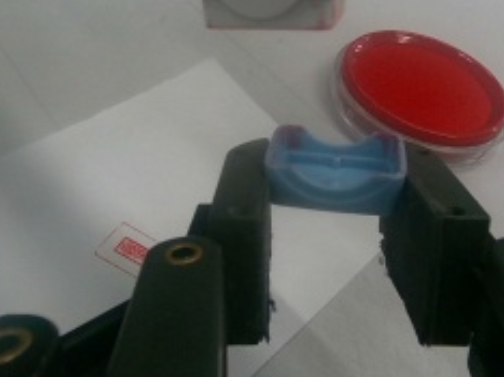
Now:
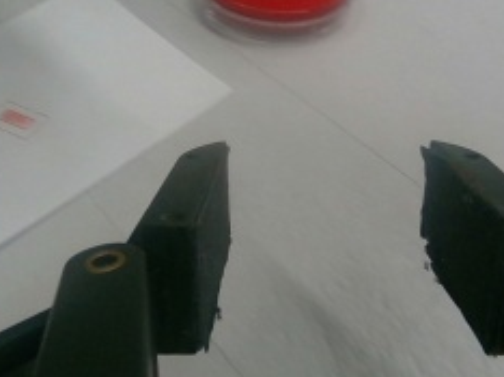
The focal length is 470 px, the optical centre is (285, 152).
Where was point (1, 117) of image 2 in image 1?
[115, 247]
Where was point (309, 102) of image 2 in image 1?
hidden
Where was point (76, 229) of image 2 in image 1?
out of view
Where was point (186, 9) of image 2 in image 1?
[318, 108]
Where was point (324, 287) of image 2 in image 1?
out of view
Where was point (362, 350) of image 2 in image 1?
out of view
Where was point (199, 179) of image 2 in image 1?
on the gripper
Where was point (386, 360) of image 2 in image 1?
out of view
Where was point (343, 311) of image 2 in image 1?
out of view
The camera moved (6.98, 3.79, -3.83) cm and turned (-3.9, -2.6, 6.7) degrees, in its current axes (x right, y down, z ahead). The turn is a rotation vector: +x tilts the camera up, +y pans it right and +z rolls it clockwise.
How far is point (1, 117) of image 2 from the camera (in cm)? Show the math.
Match in image 1: (115, 247)
Lens distortion: small
With the camera's turn undone = (115, 247) rotated by (3.9, 2.6, -6.7) degrees = (151, 230)
Parallax in x = 151 - 1 = 150 px
Pixels from centre = 151 - 285 = -134 px
Depth = (focal length * move right - pixels from centre * move ahead) / parallax = (470 * 6.98 - (-134) * (-3.83)) / 150 = (3280.6 - 513.22) / 150 = 2767.38 / 150 = 18.4 cm
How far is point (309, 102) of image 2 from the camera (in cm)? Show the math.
Match in image 1: hidden, so can't triangulate
Depth by eye: about 19.8 cm
